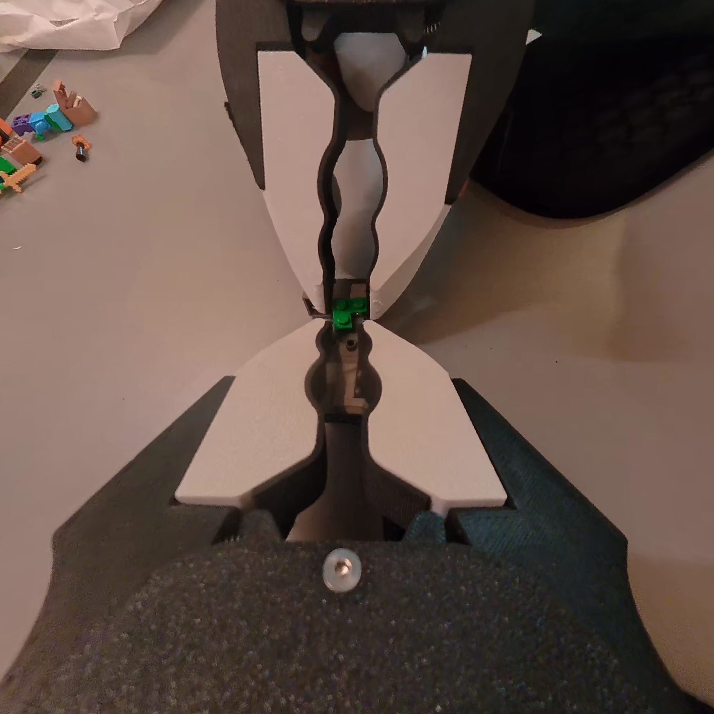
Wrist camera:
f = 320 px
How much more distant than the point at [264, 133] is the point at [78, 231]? Approximately 11.2 cm.
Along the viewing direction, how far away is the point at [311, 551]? It's 5.2 cm away.
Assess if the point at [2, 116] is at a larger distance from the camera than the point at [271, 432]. yes
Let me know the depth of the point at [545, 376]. About 15.1 cm.
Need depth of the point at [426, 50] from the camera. Roughly 10.0 cm.
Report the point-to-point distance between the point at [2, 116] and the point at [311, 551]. I get 49.1 cm.
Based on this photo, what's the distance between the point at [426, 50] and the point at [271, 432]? Best guess: 12.5 cm.
